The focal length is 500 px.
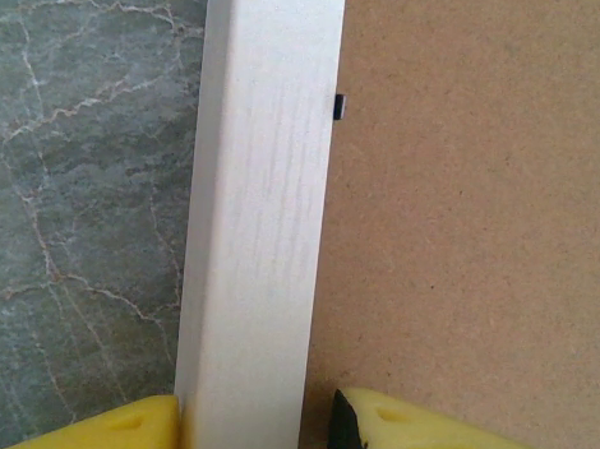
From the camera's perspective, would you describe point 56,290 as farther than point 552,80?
No

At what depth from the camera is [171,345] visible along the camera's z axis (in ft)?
0.331

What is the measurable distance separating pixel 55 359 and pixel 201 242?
39mm

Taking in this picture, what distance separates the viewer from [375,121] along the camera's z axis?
0.348 feet

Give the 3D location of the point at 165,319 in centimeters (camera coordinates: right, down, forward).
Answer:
(-2.7, 1.9, 10.0)

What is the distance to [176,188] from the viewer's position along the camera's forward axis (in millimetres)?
98

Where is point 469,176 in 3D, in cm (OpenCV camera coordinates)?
(3.7, -1.1, 11.4)

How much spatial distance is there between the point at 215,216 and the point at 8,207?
41mm

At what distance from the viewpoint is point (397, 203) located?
0.109m

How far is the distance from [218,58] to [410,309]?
0.217 feet

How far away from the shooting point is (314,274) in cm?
8.3

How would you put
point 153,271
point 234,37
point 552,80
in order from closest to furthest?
point 234,37 → point 153,271 → point 552,80

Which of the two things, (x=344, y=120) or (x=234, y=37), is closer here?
(x=234, y=37)

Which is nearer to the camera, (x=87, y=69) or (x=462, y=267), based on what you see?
(x=87, y=69)

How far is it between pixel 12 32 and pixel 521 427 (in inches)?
5.42

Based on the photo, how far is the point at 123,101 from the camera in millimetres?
93

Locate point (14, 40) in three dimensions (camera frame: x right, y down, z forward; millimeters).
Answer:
(-51, -33, 85)

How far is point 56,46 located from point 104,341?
56 millimetres

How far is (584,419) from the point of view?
0.420ft

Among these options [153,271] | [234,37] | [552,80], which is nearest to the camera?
[234,37]

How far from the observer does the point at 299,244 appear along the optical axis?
0.082 metres

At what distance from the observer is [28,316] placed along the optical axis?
3.56 inches

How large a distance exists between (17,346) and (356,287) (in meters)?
0.068
